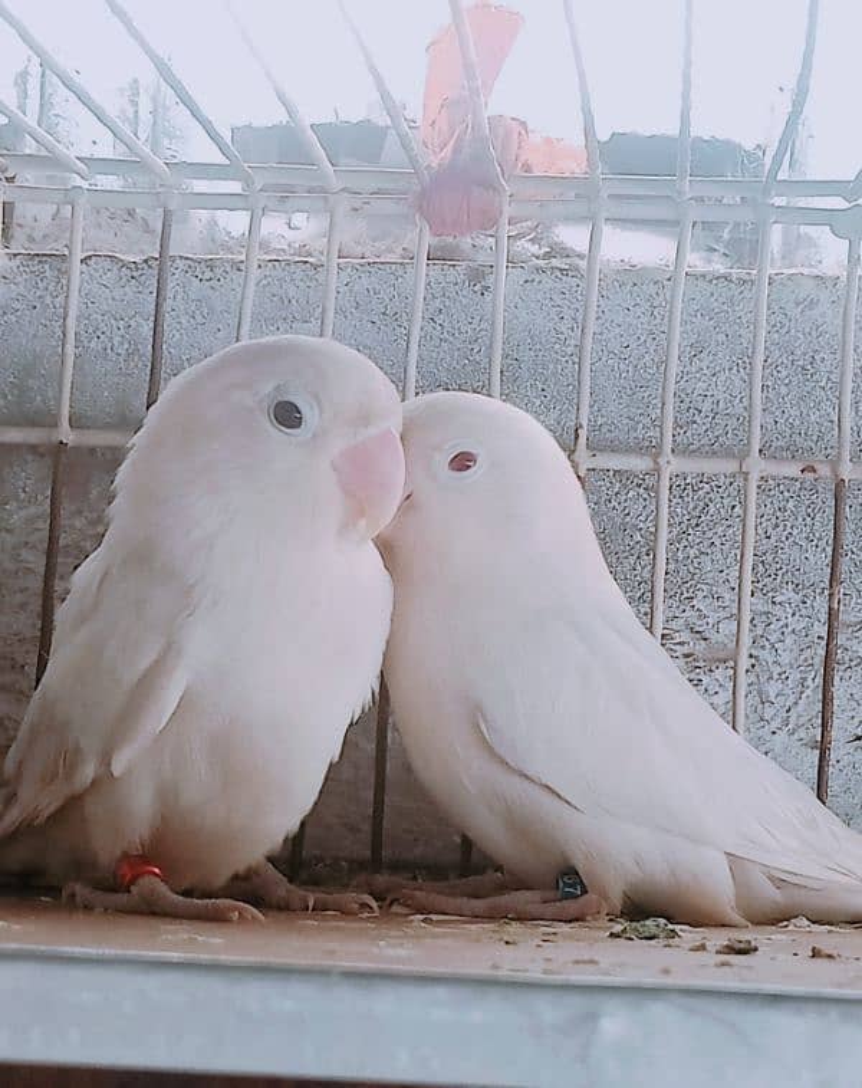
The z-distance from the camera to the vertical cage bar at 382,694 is 47.3 cm.
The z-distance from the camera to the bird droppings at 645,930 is 36.1 cm.
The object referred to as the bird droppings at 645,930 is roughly 1.2 cm long.
